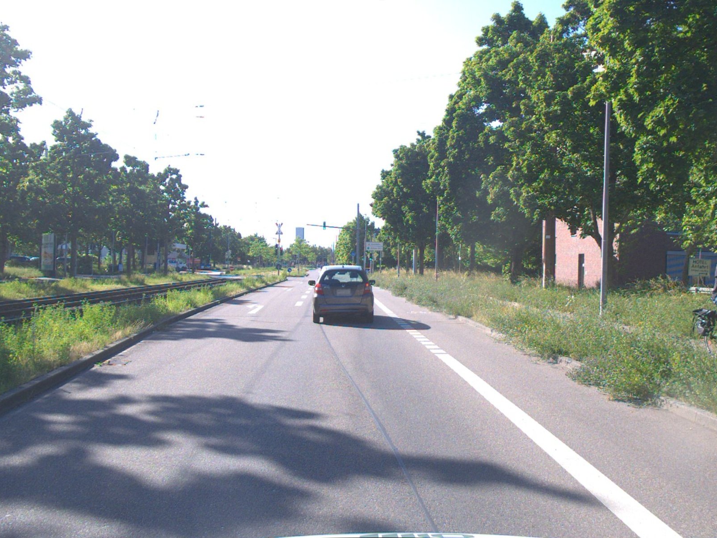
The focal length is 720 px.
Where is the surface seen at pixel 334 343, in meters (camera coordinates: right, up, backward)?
(-0.48, -1.42, -14.49)

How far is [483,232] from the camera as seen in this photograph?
36696mm

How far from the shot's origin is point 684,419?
289 inches

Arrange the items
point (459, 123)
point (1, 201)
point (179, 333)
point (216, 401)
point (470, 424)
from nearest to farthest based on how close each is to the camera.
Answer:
point (470, 424)
point (216, 401)
point (179, 333)
point (459, 123)
point (1, 201)

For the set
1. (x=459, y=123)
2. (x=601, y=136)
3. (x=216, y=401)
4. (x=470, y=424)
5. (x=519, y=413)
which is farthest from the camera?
(x=459, y=123)

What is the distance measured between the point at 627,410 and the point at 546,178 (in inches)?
651

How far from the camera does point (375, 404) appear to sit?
815cm

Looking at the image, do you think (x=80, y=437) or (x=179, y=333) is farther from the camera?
(x=179, y=333)

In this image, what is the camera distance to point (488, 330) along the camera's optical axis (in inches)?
673

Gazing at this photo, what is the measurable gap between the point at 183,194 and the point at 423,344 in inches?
2082

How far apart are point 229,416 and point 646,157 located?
31.9 ft

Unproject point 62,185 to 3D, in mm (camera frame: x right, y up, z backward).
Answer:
(-15965, 4294, -39583)

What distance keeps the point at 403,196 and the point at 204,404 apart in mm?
50793

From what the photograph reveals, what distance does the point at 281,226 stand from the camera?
252 ft

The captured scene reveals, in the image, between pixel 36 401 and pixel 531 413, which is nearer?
pixel 531 413

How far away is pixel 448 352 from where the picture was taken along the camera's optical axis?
13.0 m

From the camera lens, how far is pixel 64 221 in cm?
3832

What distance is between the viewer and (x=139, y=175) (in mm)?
51562

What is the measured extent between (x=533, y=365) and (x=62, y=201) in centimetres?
3428

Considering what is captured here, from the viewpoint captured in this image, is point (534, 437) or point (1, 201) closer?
point (534, 437)

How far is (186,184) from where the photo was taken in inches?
2526

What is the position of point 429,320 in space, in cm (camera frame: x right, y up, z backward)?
(202, -137, -2034)

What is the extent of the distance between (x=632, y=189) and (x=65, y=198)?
1164 inches
